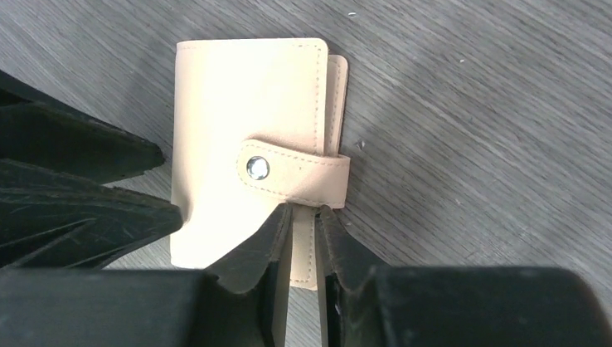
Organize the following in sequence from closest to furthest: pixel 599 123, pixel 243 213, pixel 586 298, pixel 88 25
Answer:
pixel 586 298, pixel 599 123, pixel 243 213, pixel 88 25

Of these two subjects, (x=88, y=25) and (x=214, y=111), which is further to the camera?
(x=88, y=25)

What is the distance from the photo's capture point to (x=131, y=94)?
190mm

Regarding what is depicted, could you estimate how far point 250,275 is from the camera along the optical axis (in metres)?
0.076

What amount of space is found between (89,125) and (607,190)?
20.5 centimetres

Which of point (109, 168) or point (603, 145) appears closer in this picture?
point (603, 145)

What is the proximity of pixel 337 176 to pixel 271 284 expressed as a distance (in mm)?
77

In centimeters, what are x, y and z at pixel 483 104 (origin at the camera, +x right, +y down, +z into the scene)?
(6.7, -2.6, 13.4)

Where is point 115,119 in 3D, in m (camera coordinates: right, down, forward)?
(-0.104, -0.029, 0.195)

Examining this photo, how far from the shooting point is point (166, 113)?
184 mm

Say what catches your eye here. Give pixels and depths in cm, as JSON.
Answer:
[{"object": "card holder", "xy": [245, 107], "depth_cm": 15.7}, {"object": "bench", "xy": [502, 90], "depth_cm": 13.2}]

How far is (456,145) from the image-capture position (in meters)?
0.139

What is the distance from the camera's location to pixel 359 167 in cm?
15.3

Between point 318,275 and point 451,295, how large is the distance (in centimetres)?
10.2

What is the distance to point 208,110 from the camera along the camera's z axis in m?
0.162

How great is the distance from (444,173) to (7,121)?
0.172m

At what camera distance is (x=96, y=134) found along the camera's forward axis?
0.525ft

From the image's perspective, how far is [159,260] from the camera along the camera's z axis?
19.5cm
